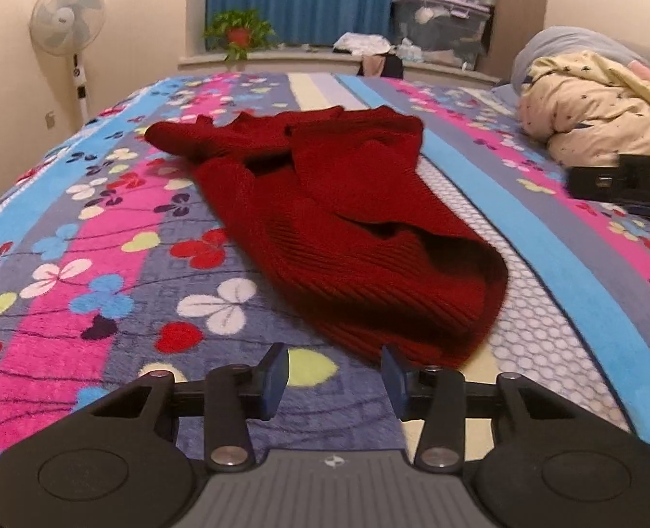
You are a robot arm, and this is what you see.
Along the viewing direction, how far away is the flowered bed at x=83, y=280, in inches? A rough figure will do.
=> around 12 inches
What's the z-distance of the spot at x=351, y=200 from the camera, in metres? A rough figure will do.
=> around 0.41 metres
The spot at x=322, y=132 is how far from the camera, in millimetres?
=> around 528 millimetres
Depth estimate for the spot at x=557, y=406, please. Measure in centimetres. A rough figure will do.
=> around 7 centimetres
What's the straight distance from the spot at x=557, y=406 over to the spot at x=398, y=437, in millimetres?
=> around 151 millimetres
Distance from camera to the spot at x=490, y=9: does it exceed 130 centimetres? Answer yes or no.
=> yes
